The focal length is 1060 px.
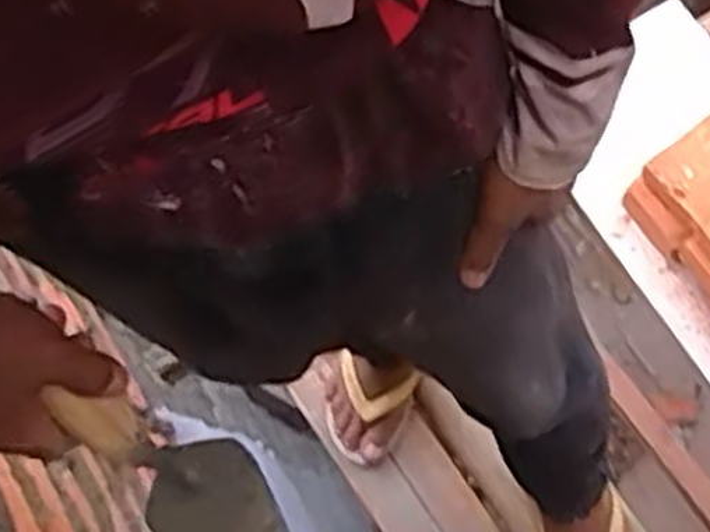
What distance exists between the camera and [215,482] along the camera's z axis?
72.2cm

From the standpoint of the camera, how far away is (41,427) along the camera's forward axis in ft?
2.082

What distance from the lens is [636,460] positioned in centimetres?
141.5

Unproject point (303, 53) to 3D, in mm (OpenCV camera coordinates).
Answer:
(-18, -79, 399)

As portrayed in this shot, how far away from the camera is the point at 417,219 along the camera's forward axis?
595 mm

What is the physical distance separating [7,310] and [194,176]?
15.4cm

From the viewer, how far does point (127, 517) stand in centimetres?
126.1

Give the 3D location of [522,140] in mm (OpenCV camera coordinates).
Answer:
(91, -68, 567)

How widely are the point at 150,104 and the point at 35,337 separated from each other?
23.7 cm

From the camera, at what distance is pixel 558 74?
521 mm

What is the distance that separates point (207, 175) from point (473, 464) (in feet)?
2.942

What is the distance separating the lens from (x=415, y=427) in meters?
1.358

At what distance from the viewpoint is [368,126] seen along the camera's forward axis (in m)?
0.513

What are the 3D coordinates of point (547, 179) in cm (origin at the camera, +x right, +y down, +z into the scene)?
(10.7, -4.8, 58.3)

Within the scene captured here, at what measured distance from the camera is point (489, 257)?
635mm

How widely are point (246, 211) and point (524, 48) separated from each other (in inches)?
6.31
